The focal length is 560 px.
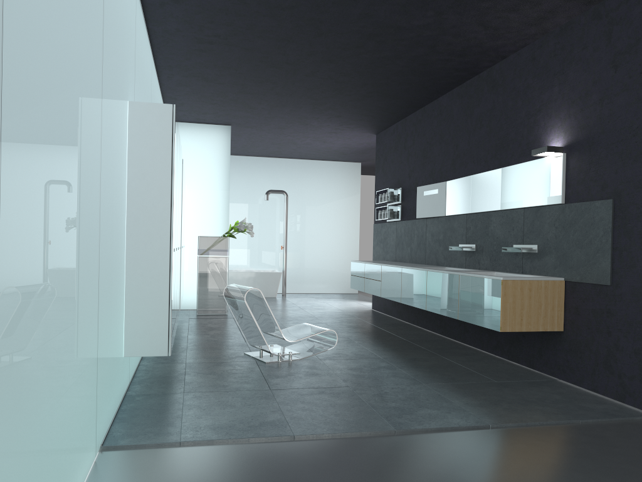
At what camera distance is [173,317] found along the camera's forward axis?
550cm

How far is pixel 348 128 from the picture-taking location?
37.5ft

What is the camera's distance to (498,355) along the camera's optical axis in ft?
23.2

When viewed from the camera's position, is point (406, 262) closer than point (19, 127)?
No

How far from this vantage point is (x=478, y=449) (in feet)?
12.6

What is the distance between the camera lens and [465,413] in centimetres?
462

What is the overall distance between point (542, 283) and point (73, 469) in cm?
467

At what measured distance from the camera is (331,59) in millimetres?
7225

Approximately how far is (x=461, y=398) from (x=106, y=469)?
310 centimetres

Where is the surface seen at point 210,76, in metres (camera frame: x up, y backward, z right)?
(2.57, -8.11, -1.62)

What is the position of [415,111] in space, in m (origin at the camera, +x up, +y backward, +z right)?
(2.52, -9.88, 1.68)

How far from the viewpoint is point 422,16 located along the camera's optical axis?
583 centimetres

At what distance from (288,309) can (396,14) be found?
23.6 feet

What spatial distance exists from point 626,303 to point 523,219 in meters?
1.81

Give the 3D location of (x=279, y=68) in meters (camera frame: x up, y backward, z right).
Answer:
(2.54, -7.64, -0.57)

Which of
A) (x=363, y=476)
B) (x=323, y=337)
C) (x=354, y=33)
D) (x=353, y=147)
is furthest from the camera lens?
(x=353, y=147)

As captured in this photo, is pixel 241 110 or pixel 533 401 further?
pixel 241 110

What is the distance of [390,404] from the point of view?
483cm

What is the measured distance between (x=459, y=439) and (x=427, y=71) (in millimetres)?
5289

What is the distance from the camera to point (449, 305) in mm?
6786

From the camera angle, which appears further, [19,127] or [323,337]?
[323,337]

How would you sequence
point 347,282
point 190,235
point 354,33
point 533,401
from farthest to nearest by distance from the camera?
point 347,282 → point 190,235 → point 354,33 → point 533,401

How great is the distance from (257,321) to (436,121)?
14.9 feet
